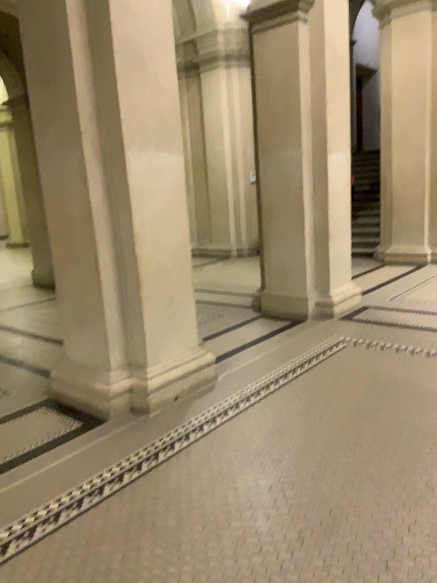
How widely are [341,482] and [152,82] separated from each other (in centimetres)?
266

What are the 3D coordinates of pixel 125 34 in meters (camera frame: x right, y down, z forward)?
(-0.59, -1.59, 3.06)

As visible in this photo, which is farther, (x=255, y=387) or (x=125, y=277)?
(x=255, y=387)

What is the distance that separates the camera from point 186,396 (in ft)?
11.6

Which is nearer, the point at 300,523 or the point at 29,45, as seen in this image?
the point at 300,523

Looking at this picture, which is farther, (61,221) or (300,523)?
(61,221)

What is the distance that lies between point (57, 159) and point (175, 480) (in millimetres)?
2156

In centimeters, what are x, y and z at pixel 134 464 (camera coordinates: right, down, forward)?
(-46, 100, 268)

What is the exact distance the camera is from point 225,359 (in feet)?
13.9

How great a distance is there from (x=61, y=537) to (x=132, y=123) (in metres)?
2.39

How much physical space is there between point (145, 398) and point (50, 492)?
3.05 ft

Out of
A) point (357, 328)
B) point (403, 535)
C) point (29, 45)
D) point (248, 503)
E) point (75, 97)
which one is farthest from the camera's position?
point (357, 328)

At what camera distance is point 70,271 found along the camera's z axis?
10.7ft

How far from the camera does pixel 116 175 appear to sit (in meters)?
3.11

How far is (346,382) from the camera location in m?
3.61

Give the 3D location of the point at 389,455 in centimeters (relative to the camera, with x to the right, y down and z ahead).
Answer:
(92, 91, 259)

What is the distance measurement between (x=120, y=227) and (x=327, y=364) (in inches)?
80.4

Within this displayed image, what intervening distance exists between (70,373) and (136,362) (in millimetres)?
511

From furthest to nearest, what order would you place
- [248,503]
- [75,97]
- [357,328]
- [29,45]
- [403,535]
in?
[357,328]
[29,45]
[75,97]
[248,503]
[403,535]

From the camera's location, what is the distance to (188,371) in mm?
3588

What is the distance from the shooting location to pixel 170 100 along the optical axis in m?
3.25

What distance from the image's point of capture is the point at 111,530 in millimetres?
2146

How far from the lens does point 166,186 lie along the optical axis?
130 inches
